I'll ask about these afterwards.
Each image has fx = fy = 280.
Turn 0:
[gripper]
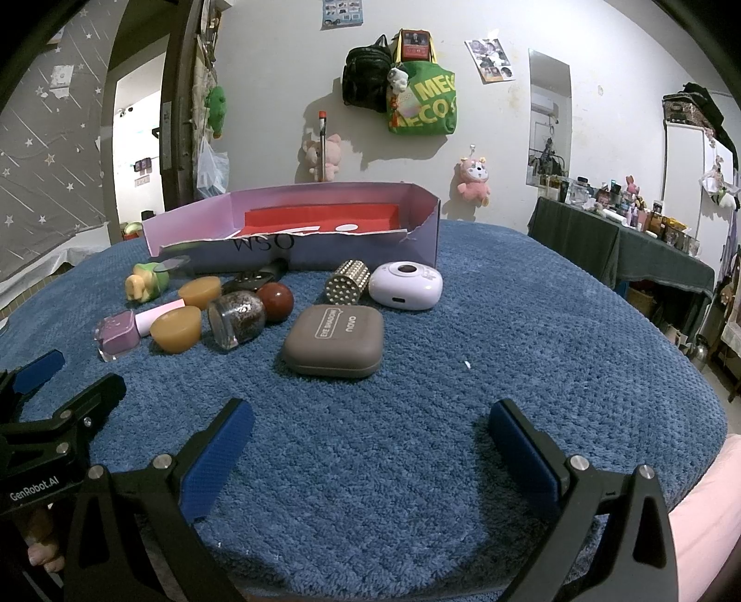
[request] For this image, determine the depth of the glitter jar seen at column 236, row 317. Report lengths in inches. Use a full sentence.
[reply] In this image, the depth of the glitter jar seen at column 236, row 317 is roughly 5.8 in.
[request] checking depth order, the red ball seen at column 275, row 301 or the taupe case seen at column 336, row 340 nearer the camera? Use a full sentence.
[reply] The red ball seen at column 275, row 301 and the taupe case seen at column 336, row 340 differ in depth, and the closer of them is the taupe case.
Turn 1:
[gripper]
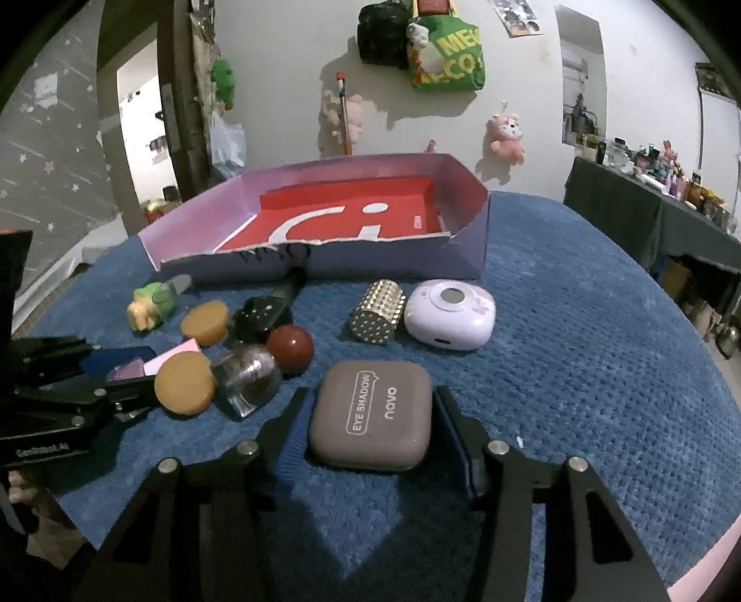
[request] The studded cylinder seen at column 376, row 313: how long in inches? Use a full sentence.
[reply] Taking its longest dimension, the studded cylinder seen at column 376, row 313 measures about 1.6 in.
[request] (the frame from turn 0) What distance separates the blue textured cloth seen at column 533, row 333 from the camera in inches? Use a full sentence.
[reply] The scene depth at the blue textured cloth seen at column 533, row 333 is 6.6 in.
